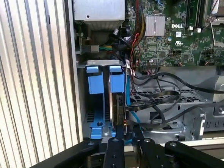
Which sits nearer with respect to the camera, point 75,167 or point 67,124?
point 75,167

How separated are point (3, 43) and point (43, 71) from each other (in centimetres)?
10.0

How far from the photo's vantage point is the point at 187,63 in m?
0.365

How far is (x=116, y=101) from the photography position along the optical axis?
230 mm

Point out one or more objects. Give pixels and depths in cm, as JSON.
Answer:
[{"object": "disk", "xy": [117, 105], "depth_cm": 23.1}]

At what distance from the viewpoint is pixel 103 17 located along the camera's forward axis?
18.5 centimetres

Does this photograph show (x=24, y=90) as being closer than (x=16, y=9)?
No

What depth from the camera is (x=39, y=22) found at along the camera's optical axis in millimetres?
327

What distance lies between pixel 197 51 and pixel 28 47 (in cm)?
39.6

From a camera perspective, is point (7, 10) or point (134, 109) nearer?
point (134, 109)

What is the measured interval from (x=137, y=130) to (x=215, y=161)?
0.210 ft

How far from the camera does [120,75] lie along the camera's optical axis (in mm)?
215

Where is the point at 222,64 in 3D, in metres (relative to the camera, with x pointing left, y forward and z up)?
(-0.278, 0.368, 0.050)

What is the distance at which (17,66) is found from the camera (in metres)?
0.342

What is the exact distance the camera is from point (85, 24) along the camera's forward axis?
0.215 metres

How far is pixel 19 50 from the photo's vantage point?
0.335m

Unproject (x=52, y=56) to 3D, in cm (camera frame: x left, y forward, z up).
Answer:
(13.7, 34.6, 6.3)

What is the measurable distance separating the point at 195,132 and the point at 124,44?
20.5cm
